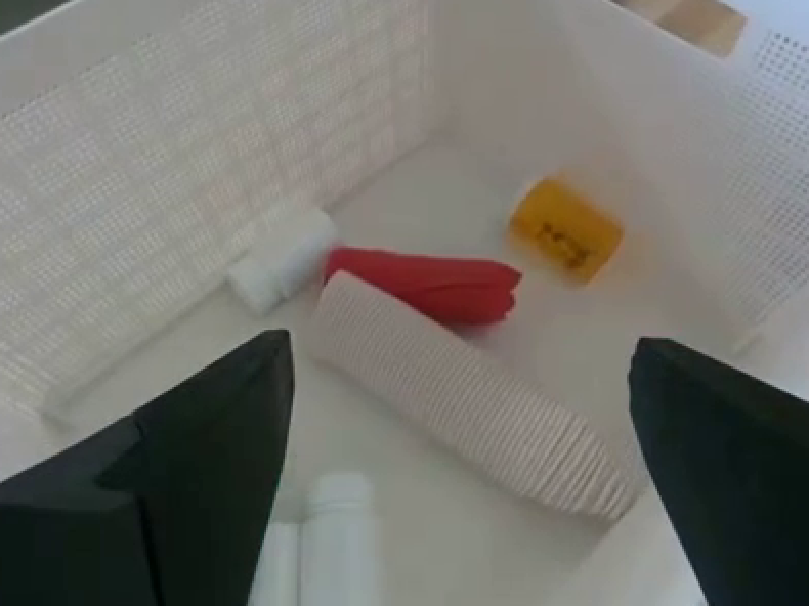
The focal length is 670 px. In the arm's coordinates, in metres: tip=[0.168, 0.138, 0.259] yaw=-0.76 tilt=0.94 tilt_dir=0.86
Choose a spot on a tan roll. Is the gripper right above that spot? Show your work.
Tan roll: at (455, 412)
Spot straight below the gripper: (456, 581)
Error right in the picture ≈ 0.003 m
Error up in the picture ≈ 0.083 m
Picture right, in the arm's axes = (cos(yaw), sin(yaw)) = (cos(-0.76), sin(-0.76)) = (0.725, -0.689)
Picture up, in the arm's axes = (-sin(yaw), cos(yaw)) = (0.689, 0.725)
Move = error right × picture right + error up × picture up = 0.003 × (0.725, -0.689) + 0.083 × (0.689, 0.725) = (0.059, 0.058) m
New position = tip + move = (0.168, 0.138) + (0.059, 0.058) = (0.227, 0.196) m
Length of the move = √(0.059² + 0.058²) = 0.083 m
Lined up (within 0.02 m)? 0.083 ≥ 0.02, so no
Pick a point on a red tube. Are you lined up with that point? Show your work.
Red tube: at (427, 279)
Spot straight below the gripper: (456, 581)
Error right in the picture ≈ -0.011 m
Error up in the picture ≈ 0.151 m
Picture right, in the arm's axes = (cos(yaw), sin(yaw)) = (cos(-0.76), sin(-0.76)) = (0.725, -0.689)
Picture up, in the arm's axes = (-sin(yaw), cos(yaw)) = (0.689, 0.725)
Move = error right × picture right + error up × picture up = -0.011 × (0.725, -0.689) + 0.151 × (0.689, 0.725) = (0.096, 0.117) m
New position = tip + move = (0.168, 0.138) + (0.096, 0.117) = (0.264, 0.255) m
Length of the move = √(0.096² + 0.117²) = 0.151 m
Lined up (within 0.02 m)? 0.151 ≥ 0.02, so no
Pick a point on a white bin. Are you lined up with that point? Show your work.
White bin: at (805, 113)
Spot straight below the gripper: (456, 581)
Error right in the picture ≈ 0.158 m
Error up in the picture ≈ 0.161 m
Picture right, in the arm's axes = (cos(yaw), sin(yaw)) = (cos(-0.76), sin(-0.76)) = (0.725, -0.689)
Picture up, in the arm's axes = (-sin(yaw), cos(yaw)) = (0.689, 0.725)
Move = error right × picture right + error up × picture up = 0.158 × (0.725, -0.689) + 0.161 × (0.689, 0.725) = (0.225, 0.008) m
New position = tip + move = (0.168, 0.138) + (0.225, 0.008) = (0.393, 0.146) m
Length of the move = √(0.225² + 0.008²) = 0.225 m
Lined up (within 0.02 m)? 0.225 ≥ 0.02, so no
